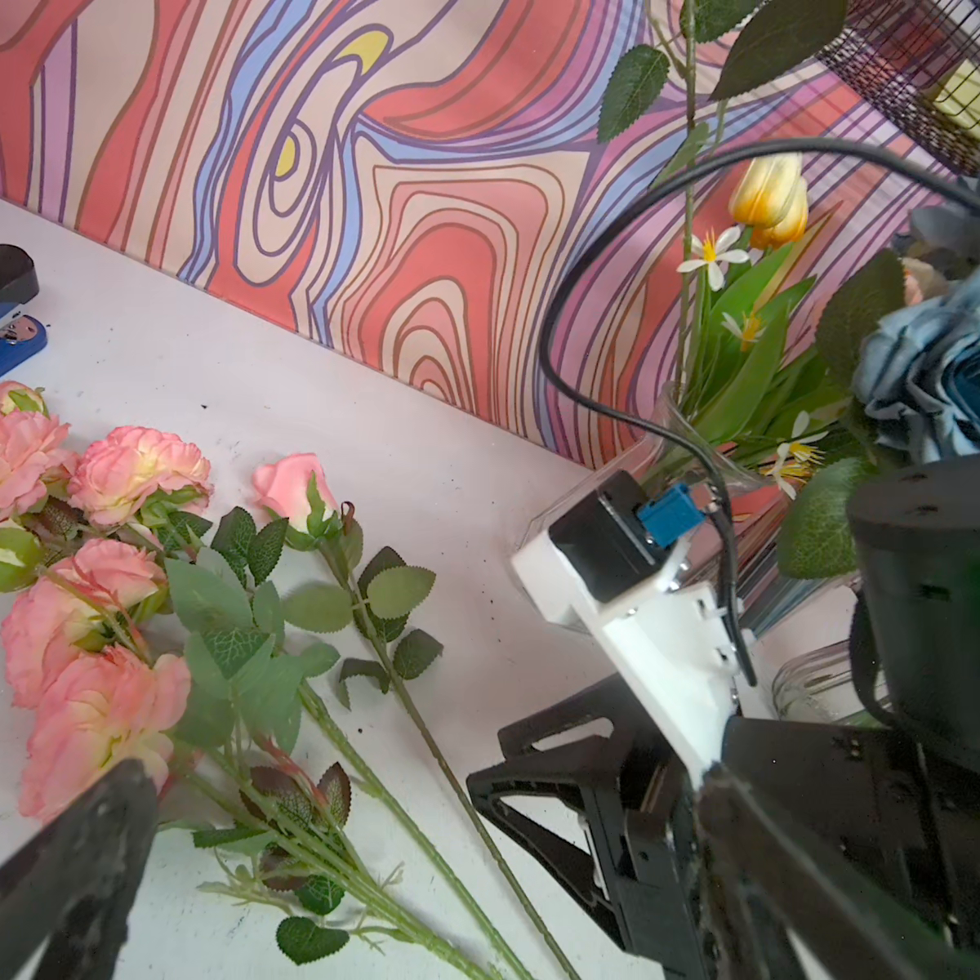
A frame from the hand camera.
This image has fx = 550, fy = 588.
To grasp the pink rose at (109, 709), the jaws have to slide left.
Looking down the gripper's axis, the fingertips are behind the pink rose at (109, 709) by 9 cm.
